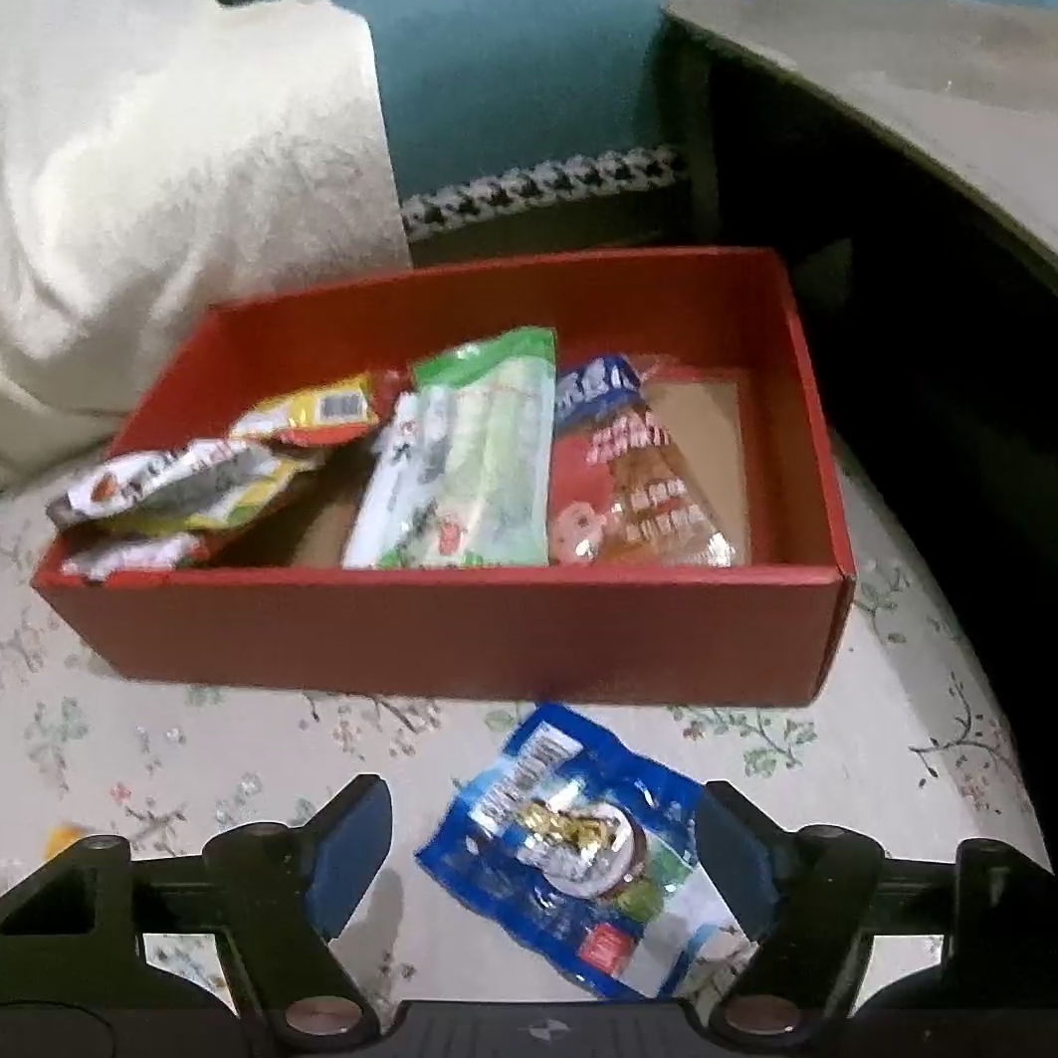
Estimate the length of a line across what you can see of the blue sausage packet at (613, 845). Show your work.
Real span ≈ 6.8 cm
Edge pixels: (540, 952), (667, 767)
Span in pixels = √((667 − 540)² + (952 − 767)²) = 224 px
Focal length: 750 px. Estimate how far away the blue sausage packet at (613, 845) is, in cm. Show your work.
Depth = focal length × real span ÷ span in pixels = 750 × 6.8 ÷ 224 = 22.8 cm
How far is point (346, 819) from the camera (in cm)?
10.9
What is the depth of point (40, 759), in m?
0.276
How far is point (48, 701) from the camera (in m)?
0.293
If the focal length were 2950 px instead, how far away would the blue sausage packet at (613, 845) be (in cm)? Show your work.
Depth = focal length × real span ÷ span in pixels = 2950 × 6.8 ÷ 224 = 89.6 cm
